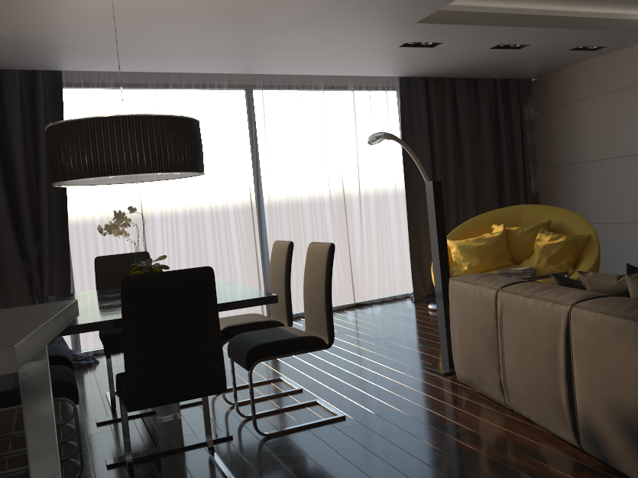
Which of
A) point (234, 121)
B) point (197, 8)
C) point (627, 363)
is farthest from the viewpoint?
point (234, 121)

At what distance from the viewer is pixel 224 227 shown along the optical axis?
6.88 metres

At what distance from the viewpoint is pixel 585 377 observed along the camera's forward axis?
2668mm

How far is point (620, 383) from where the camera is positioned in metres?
2.44

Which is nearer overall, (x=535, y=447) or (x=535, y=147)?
(x=535, y=447)

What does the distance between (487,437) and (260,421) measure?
4.27 feet

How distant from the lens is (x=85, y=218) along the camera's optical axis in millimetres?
6346

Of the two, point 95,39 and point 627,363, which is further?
point 95,39

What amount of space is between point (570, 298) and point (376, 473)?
114 centimetres

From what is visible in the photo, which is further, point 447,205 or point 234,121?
point 447,205

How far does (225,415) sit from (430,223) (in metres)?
1.78

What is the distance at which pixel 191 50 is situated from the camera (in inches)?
213

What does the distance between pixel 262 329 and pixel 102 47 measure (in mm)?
2521

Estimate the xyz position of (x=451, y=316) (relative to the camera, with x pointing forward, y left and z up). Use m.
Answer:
(4.06, -0.81, -0.47)

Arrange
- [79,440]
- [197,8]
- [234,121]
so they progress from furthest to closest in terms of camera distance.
[234,121], [197,8], [79,440]

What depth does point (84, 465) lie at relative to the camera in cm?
347

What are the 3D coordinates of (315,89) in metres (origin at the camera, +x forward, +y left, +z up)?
(7.31, 0.03, 1.63)

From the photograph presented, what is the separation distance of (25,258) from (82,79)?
1.69 metres

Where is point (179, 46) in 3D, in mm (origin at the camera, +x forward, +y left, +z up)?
(5259, 1071, 1489)

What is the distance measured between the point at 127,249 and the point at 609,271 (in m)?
5.01

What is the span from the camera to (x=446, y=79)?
7.66 metres

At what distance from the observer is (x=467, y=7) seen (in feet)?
17.6

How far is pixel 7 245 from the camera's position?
19.2ft
